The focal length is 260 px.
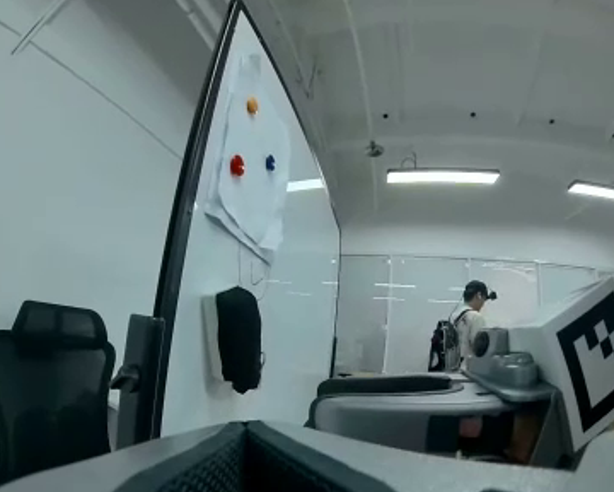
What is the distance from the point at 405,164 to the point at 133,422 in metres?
4.07

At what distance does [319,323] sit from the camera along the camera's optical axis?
0.93 metres

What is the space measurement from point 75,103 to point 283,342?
1.33 m

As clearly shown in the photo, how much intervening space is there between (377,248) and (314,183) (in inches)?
128.30

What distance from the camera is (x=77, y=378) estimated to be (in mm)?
606

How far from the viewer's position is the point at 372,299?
3.67m

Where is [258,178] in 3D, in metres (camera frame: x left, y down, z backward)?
(0.077, -0.114, -0.428)

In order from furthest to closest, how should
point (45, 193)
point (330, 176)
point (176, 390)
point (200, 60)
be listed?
point (330, 176), point (200, 60), point (45, 193), point (176, 390)

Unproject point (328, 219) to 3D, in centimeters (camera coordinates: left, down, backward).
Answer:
(-8.8, -10.9, -109.1)

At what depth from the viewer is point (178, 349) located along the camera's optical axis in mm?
220

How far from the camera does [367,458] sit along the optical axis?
0.208 feet

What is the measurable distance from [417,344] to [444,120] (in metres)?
2.83

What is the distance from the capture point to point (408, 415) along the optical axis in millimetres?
116

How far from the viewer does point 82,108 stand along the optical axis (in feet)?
2.81

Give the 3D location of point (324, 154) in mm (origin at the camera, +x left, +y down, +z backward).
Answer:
(-264, -1233, -3563)

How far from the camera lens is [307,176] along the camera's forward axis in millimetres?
774

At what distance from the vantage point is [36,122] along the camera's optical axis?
25.34 inches

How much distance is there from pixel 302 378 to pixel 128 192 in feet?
3.96

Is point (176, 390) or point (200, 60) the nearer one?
point (176, 390)

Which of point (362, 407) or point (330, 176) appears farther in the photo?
point (330, 176)

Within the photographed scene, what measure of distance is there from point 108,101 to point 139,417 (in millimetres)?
1478

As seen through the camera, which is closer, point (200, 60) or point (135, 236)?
point (135, 236)

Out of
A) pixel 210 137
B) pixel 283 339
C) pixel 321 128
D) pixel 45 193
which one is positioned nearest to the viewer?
pixel 210 137
